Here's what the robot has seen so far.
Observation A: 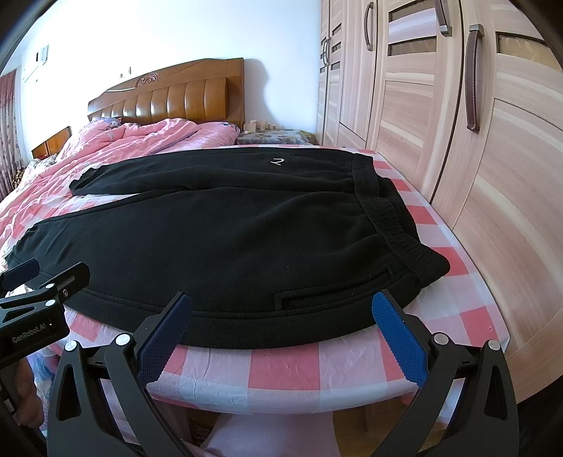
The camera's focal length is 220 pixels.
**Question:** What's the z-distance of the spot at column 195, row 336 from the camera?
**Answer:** ~15.8 centimetres

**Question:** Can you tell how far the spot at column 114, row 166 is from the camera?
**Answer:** ~49.2 centimetres

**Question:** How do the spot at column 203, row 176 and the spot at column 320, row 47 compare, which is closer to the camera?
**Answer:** The spot at column 203, row 176

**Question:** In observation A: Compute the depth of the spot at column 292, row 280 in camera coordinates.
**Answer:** ~19.9 centimetres

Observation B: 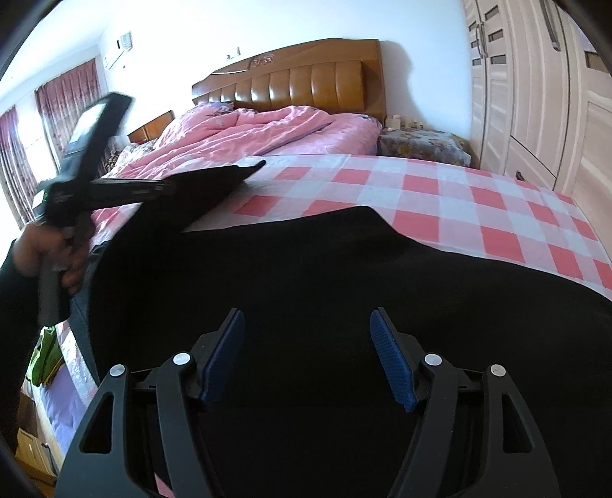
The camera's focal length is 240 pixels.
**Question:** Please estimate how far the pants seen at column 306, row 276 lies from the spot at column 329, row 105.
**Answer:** ~148.5 centimetres

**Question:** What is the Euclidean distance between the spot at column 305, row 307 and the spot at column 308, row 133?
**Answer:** ~103.6 centimetres

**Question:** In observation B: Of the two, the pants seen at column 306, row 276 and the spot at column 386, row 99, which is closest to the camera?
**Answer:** The pants seen at column 306, row 276

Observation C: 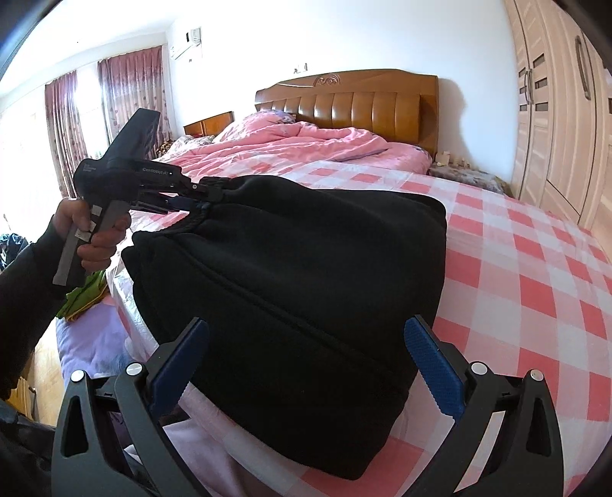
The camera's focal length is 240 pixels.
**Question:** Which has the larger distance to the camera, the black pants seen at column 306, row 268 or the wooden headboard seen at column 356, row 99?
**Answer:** The wooden headboard

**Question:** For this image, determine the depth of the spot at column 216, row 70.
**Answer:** ~220.6 centimetres

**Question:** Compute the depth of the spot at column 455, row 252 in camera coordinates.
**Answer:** ~24.5 centimetres

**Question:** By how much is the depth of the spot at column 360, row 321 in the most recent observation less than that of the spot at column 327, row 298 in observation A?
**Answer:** 5.1 centimetres

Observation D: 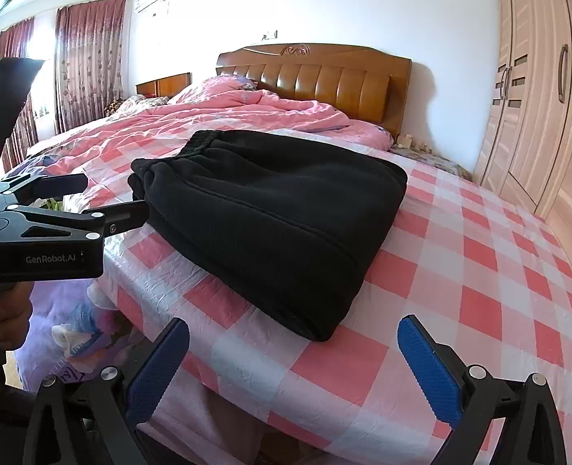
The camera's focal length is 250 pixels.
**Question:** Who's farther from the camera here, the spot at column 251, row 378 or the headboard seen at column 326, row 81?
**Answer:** The headboard seen at column 326, row 81

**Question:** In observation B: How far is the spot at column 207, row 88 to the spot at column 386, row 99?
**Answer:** ~156.3 centimetres

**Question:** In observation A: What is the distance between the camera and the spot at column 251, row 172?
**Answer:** ~34.9 centimetres

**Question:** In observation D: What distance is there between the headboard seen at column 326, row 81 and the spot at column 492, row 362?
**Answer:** ~185.5 centimetres

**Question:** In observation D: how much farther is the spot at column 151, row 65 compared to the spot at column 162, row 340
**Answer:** ~249.3 centimetres

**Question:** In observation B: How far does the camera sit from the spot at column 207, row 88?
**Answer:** ~163.3 centimetres

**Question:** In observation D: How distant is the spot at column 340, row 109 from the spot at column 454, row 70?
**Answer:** ~87.9 centimetres

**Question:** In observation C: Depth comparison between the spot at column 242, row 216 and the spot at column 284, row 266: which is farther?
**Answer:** The spot at column 242, row 216

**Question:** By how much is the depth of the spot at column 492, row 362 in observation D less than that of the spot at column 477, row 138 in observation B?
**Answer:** 83.1 centimetres

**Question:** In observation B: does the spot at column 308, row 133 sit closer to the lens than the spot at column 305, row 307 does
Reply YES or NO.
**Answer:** NO

